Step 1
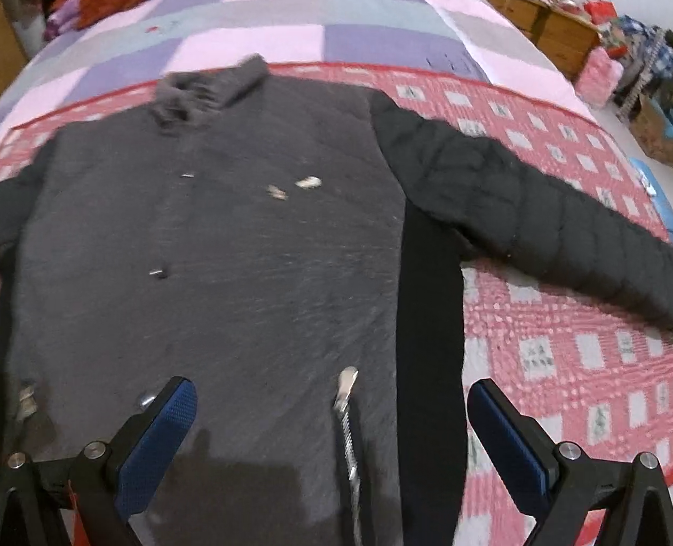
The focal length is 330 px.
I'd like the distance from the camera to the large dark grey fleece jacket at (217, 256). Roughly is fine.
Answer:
about 25 cm
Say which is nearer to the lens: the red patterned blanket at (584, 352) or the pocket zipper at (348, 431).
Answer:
the pocket zipper
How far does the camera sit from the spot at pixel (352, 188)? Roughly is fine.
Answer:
about 29 cm
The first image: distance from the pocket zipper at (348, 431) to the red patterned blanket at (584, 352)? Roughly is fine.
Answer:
about 25 cm
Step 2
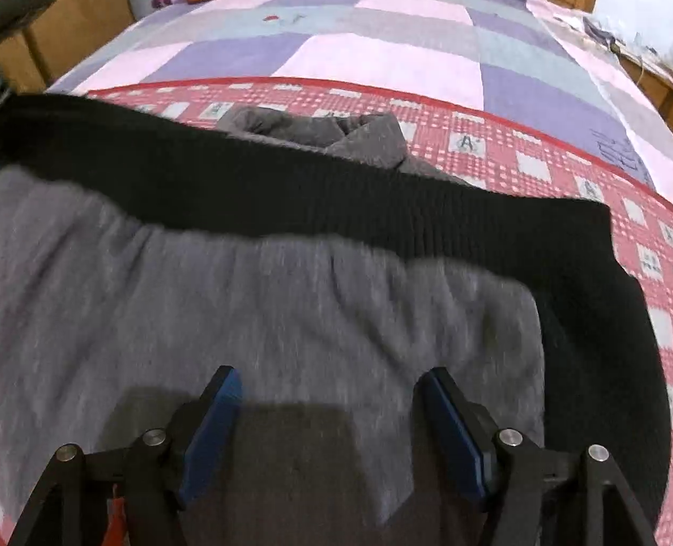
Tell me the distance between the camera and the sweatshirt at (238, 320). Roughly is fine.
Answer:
about 13 cm
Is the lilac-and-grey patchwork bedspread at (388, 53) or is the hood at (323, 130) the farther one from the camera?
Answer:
the lilac-and-grey patchwork bedspread
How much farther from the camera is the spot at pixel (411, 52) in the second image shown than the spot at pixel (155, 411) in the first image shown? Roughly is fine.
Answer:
37 cm
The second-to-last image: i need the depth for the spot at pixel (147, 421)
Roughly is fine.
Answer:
about 7 cm
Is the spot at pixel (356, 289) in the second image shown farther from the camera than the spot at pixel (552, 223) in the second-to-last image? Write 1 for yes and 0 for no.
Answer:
0
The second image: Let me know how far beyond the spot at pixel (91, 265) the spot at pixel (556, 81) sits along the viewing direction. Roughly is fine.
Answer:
about 30 cm
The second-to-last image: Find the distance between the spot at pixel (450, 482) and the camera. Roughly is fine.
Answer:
about 19 cm
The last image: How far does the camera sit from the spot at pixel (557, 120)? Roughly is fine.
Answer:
about 36 cm
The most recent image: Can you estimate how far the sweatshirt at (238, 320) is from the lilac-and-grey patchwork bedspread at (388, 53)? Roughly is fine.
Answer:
about 52 cm
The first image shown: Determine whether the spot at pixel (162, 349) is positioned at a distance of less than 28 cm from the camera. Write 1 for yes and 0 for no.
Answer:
1
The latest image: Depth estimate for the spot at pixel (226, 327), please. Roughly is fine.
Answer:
about 13 cm
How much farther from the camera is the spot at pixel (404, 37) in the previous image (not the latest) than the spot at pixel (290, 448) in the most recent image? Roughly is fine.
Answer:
45 cm
